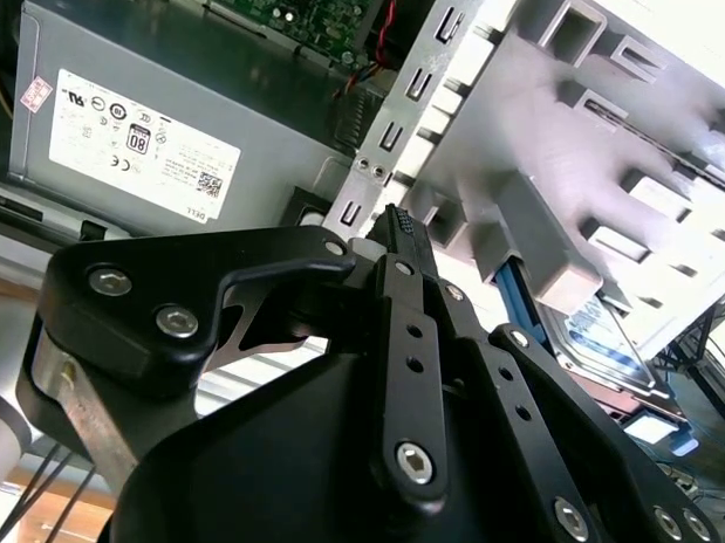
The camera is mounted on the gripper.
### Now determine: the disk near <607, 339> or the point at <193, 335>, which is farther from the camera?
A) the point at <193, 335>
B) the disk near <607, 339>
B) the disk near <607, 339>

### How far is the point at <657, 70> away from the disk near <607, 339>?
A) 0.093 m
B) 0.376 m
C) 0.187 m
C) 0.187 m

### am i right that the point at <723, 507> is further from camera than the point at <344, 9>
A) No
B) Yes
B) Yes

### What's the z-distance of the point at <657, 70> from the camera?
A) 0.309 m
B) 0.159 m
A) 0.309 m

